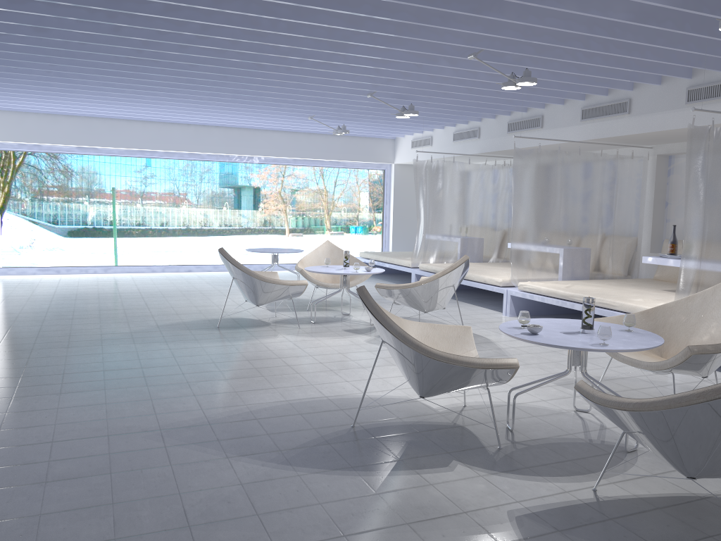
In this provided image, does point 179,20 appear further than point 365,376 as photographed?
Yes

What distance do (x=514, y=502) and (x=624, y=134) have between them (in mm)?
5281

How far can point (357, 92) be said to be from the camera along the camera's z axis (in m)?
7.21

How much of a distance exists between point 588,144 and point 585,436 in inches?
208

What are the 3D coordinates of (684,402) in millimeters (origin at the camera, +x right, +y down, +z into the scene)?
(1082, 441, 2084)

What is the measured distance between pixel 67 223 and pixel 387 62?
7.86 metres

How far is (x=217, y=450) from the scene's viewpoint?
9.71ft

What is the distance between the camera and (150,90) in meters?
7.30

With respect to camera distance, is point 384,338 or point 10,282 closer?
point 384,338

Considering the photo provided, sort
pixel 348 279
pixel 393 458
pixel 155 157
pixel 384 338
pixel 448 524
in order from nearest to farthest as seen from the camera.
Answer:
pixel 448 524 → pixel 393 458 → pixel 384 338 → pixel 348 279 → pixel 155 157

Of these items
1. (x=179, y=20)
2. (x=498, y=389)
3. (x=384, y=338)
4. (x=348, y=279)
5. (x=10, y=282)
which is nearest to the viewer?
(x=384, y=338)

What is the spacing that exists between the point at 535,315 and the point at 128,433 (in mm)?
4996

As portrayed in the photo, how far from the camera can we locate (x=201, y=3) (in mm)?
4120

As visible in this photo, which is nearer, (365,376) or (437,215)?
(365,376)

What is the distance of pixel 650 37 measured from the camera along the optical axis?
475cm

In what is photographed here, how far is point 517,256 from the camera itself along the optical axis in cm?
696

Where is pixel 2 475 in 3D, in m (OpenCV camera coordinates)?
(-1.51, 0.86, 2.63)

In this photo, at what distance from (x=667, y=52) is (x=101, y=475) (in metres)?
5.30

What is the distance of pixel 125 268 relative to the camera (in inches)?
401

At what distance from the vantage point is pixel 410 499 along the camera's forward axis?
2.51m

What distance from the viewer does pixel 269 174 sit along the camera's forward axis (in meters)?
12.6

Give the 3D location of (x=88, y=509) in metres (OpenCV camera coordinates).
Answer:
(-1.03, 0.90, 2.36)

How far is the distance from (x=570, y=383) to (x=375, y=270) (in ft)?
8.21
